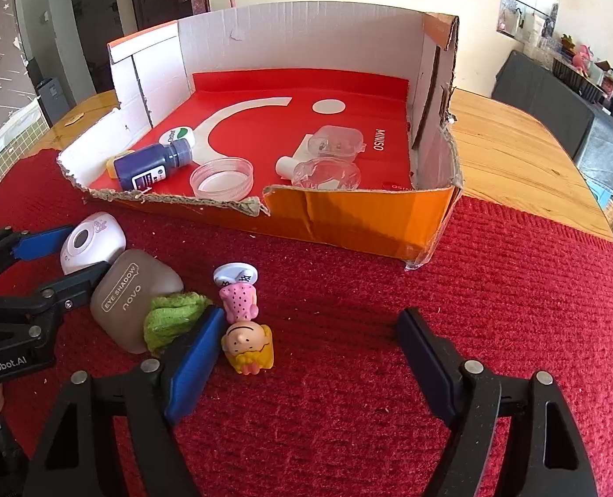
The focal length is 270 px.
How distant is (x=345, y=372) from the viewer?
99 mm

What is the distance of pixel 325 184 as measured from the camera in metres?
0.138

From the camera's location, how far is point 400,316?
103mm

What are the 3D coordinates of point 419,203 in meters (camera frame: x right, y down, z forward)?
(0.039, -0.015, 0.087)

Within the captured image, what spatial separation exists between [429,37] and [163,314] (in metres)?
0.240

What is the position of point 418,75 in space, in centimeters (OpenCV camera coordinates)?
(10.1, -15.7, 19.5)

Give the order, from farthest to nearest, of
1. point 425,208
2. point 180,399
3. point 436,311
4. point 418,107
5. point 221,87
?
point 221,87 → point 418,107 → point 436,311 → point 425,208 → point 180,399

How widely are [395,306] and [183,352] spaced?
0.287 ft

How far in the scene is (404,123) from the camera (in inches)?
7.76

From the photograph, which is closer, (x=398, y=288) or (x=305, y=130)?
(x=398, y=288)

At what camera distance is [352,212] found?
0.301ft

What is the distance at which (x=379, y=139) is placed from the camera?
7.22 inches

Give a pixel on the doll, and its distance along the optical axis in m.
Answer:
(247, 345), 0.092 m

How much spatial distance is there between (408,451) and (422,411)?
18mm

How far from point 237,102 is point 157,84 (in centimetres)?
9.1

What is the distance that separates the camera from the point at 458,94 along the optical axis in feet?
0.896

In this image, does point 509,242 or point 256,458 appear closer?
point 256,458

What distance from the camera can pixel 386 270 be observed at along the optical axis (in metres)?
0.125
